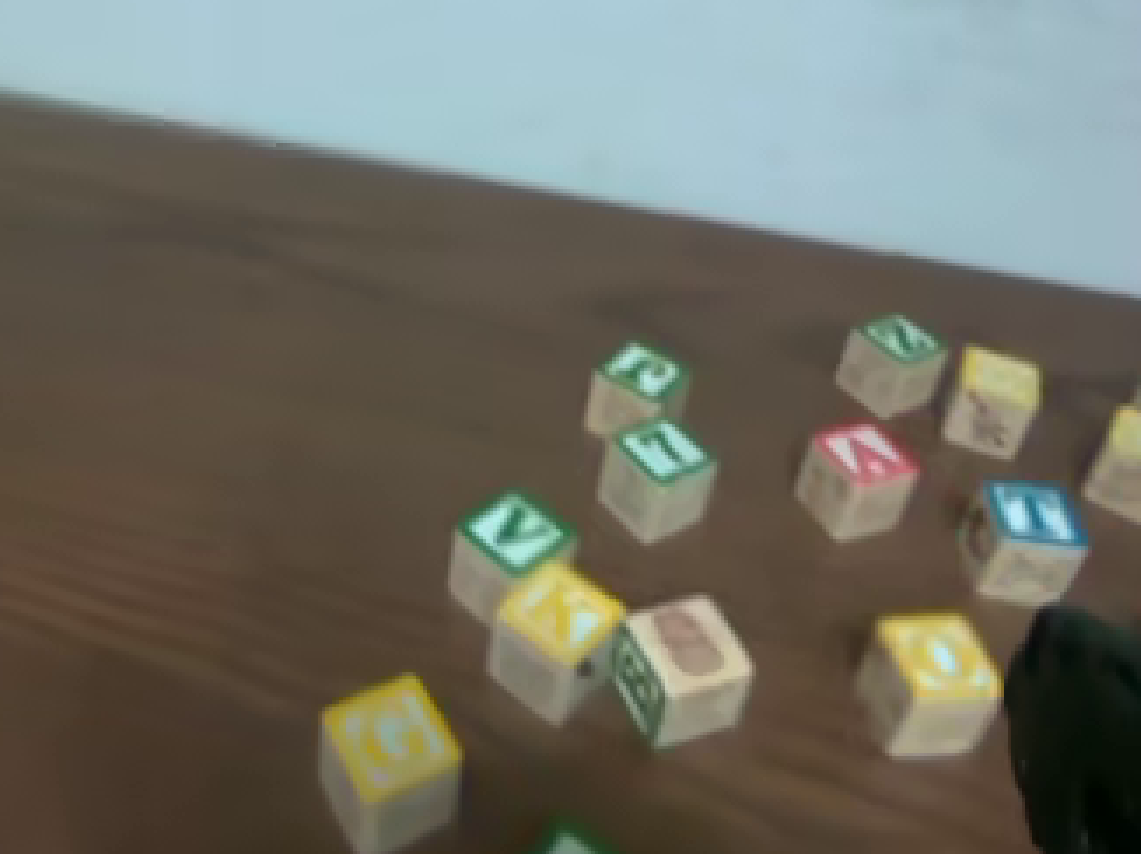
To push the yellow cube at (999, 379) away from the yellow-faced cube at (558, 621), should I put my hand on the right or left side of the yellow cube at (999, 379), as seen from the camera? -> Left.
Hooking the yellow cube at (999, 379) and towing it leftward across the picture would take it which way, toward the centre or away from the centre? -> Toward the centre.
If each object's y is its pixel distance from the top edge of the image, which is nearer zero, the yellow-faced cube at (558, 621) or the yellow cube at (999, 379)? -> The yellow cube.
